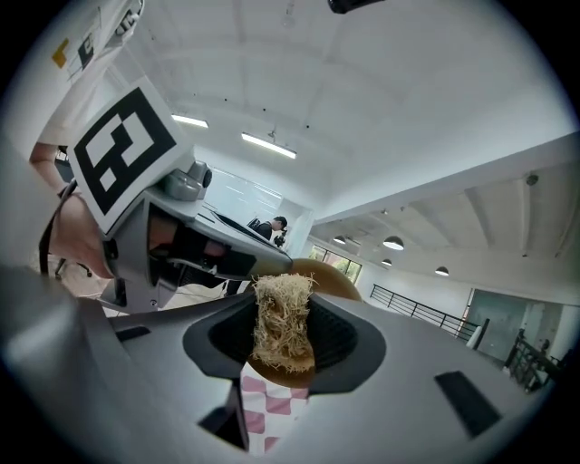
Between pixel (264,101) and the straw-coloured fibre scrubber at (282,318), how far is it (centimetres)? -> About 350.8 centimetres
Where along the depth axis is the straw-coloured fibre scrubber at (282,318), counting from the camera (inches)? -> About 3.3 inches
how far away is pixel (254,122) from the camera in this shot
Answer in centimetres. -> About 287.9 centimetres
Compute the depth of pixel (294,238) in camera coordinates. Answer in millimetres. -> About 4211 millimetres
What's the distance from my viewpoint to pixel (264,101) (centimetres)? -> About 224.9 centimetres
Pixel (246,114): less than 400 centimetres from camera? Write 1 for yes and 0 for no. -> 1
